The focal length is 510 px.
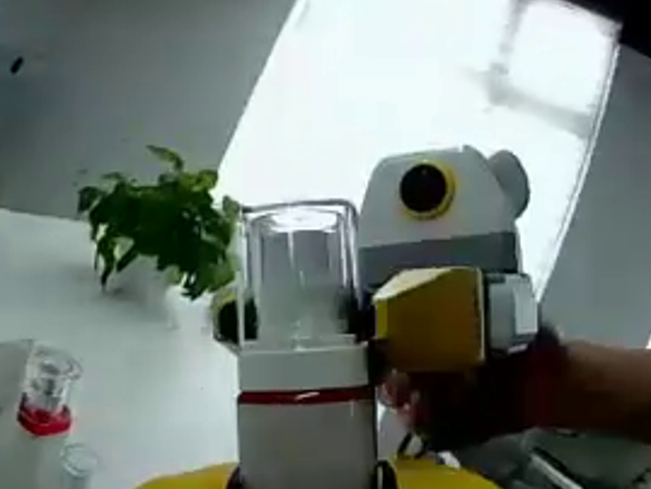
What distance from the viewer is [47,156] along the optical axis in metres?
2.90

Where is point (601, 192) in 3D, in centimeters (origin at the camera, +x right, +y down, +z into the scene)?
(141.0, -25.4, 232.9)

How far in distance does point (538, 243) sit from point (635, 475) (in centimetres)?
128.7

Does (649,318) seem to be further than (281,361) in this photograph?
Yes

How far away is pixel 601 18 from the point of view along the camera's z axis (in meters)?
2.39

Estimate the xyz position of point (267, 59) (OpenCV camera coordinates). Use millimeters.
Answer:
(-317, -1034, 2718)

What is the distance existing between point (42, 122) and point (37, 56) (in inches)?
20.45

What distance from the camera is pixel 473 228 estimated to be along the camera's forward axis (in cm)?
22.3

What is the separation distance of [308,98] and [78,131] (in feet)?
4.79

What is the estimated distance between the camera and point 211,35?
109.61 inches

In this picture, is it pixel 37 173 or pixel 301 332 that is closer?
pixel 301 332

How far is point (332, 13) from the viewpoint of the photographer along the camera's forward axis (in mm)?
2711

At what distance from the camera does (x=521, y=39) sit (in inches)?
98.24

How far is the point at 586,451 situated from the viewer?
2034mm

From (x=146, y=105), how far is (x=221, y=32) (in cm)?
61.8

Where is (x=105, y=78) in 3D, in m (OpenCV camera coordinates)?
(-1.367, -1.036, 2.867)

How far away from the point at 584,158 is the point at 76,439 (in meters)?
2.57

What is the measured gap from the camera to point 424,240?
0.23 meters

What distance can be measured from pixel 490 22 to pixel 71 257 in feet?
7.92

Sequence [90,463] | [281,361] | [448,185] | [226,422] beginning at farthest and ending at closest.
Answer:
[226,422], [90,463], [448,185], [281,361]

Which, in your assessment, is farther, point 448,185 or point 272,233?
point 448,185

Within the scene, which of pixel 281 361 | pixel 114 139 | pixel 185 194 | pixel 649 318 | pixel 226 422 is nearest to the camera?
pixel 281 361

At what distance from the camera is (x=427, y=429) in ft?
0.71
